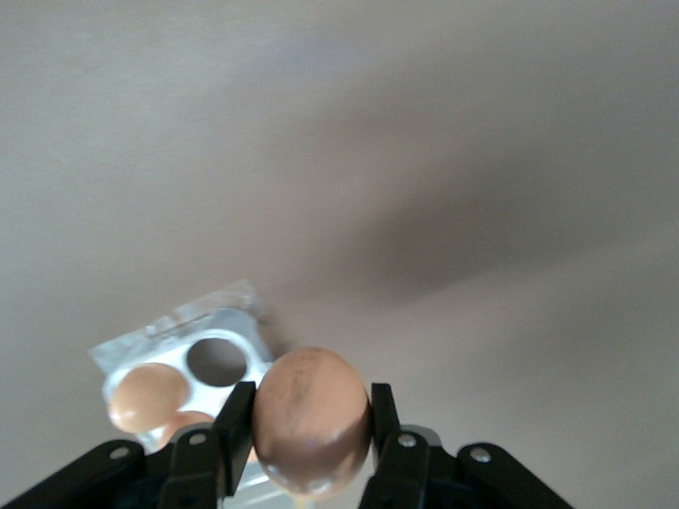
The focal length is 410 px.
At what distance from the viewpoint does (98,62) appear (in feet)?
0.739

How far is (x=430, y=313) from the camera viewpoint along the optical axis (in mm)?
291

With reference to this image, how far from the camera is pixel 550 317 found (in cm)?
29.5

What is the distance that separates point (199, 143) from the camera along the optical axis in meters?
0.243

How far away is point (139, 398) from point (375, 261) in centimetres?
17.0

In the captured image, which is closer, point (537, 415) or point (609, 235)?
point (609, 235)

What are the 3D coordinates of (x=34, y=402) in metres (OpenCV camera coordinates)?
(-0.234, 0.112, 0.310)

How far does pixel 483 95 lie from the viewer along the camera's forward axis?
0.238 m

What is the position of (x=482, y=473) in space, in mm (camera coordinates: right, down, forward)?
(34, 53, 100)

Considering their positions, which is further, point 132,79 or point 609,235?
point 609,235

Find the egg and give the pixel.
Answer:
(312, 422)

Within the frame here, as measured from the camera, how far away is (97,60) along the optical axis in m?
0.225

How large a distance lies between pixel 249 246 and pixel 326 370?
0.474ft

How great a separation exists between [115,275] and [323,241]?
14.2cm

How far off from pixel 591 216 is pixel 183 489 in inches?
10.93

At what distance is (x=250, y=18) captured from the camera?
0.219 m

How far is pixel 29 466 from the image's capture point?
333 mm

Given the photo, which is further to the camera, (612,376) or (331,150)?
(612,376)
